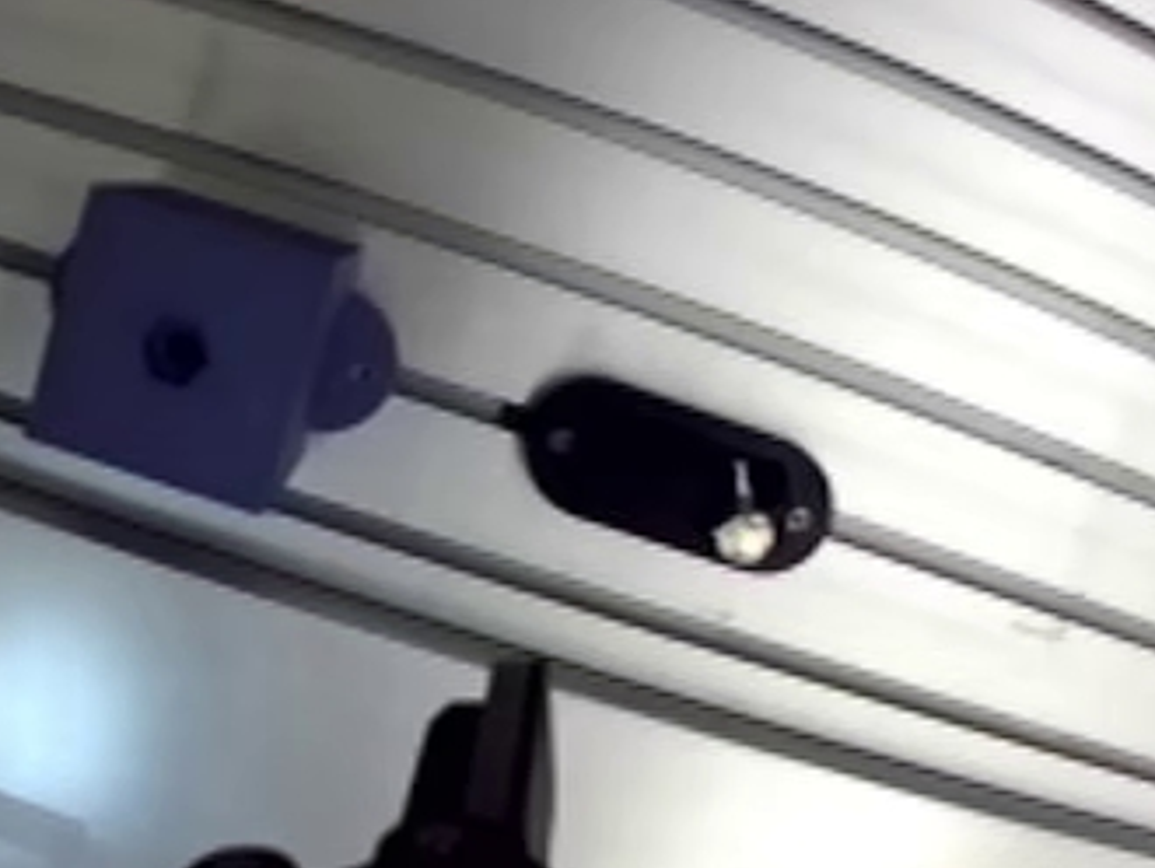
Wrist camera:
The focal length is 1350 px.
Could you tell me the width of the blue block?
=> Around 77 millimetres across.
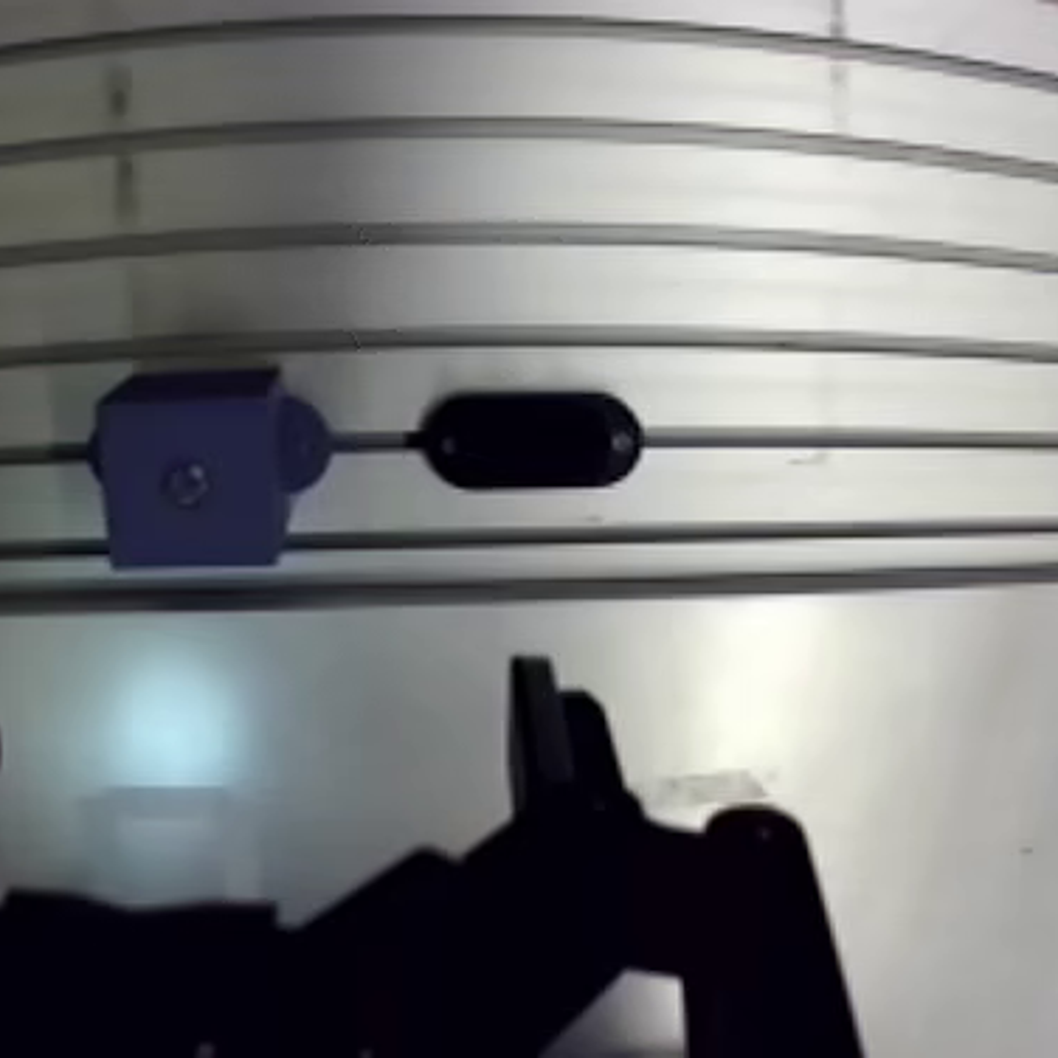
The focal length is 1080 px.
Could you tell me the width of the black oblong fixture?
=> Around 44 millimetres across.
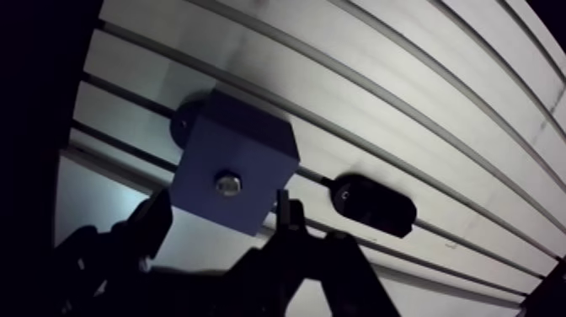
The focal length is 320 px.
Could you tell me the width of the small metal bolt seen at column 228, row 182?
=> Around 18 millimetres across.
